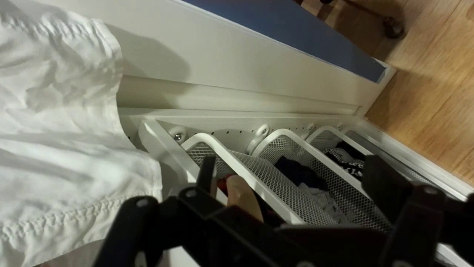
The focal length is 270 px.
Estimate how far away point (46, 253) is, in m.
0.164
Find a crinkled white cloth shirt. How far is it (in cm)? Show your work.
Pixel: (74, 168)
Edges: (80, 16), (80, 246)
Size in the image = 246 − 16 = 230 px
Physical size ≈ 16.4 cm
Distance from the camera = focal length × physical size / size in the image = 270 × 16.4 / 230 = 19.3 cm
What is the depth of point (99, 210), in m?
0.179
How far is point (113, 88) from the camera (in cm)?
23.8
